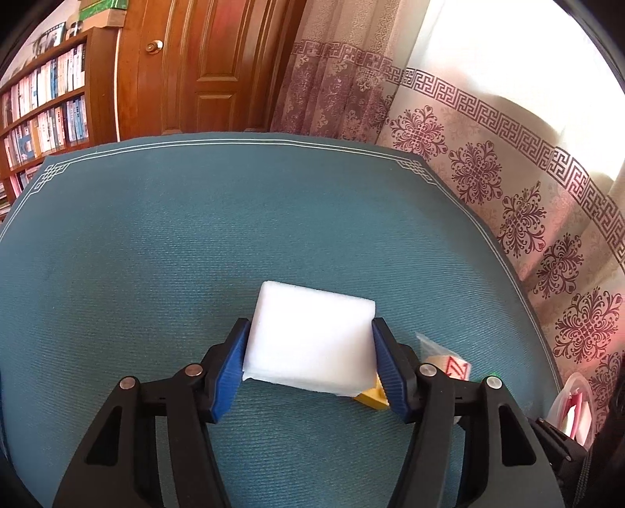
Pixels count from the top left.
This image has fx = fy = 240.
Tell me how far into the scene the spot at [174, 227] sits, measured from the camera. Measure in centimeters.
18.2cm.
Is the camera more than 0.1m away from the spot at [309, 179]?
Yes.
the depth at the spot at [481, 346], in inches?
6.7in.
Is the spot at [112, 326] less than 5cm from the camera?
No.
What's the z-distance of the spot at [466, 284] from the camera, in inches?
8.7in.
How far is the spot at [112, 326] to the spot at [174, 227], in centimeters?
10.0cm.
